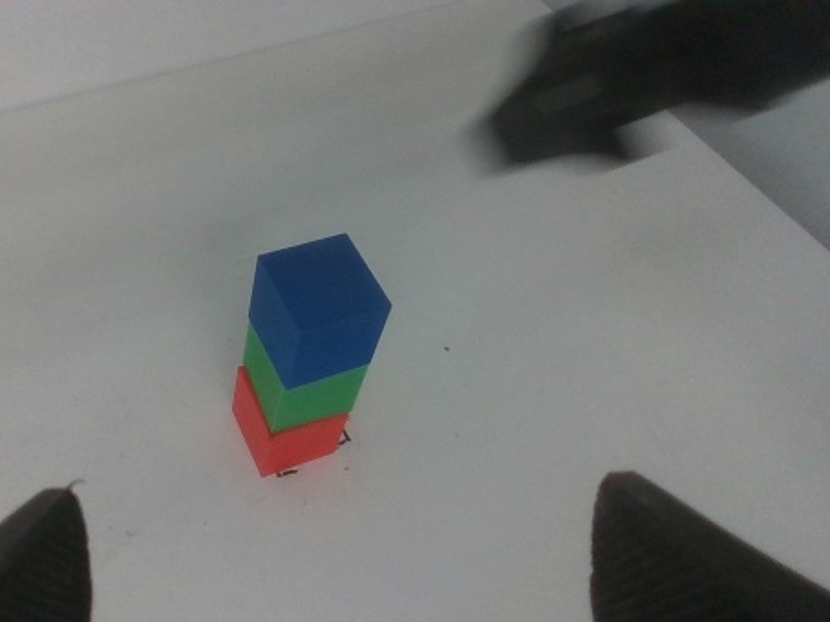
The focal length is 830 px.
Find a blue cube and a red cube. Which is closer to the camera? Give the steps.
Blue cube: at (320, 313), depth ≈ 38.4 cm
Red cube: at (286, 436), depth ≈ 45.5 cm
Depths: 38.4 < 45.5
Answer: blue cube
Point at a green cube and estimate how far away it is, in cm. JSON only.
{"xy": [300, 394], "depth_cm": 42.3}
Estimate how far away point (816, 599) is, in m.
0.08
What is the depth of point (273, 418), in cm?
43.7
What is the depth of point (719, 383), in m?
0.57
